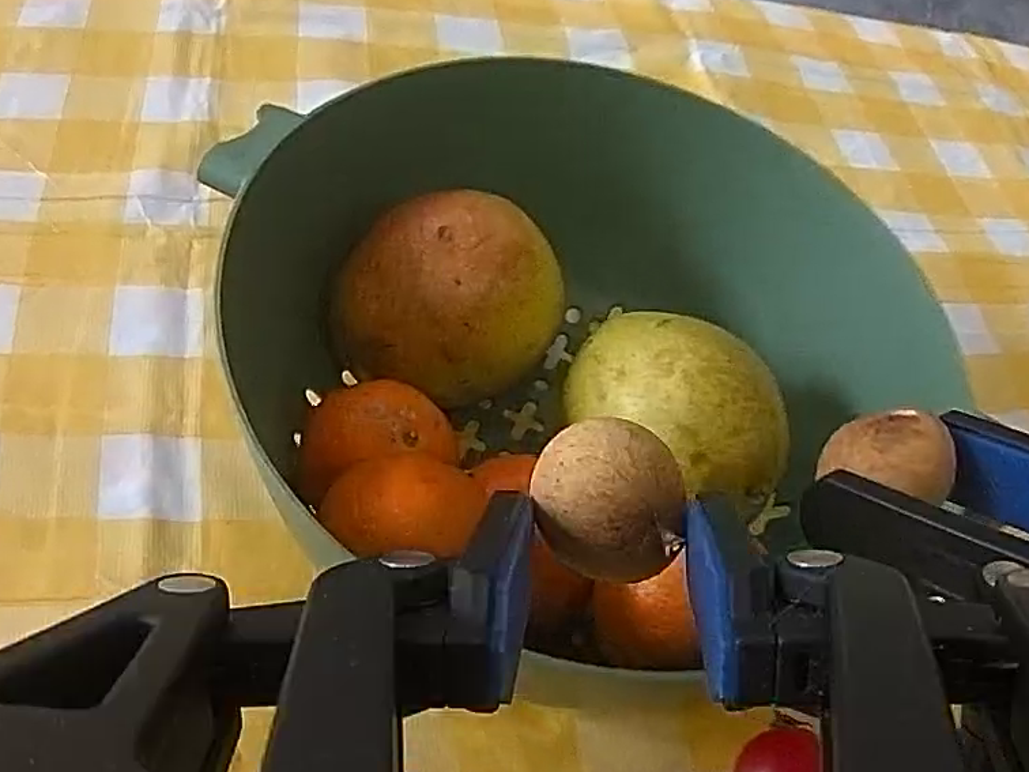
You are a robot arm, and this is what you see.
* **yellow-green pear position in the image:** 679,396
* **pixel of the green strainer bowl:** 400,131
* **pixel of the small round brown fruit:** 607,499
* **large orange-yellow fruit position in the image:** 448,294
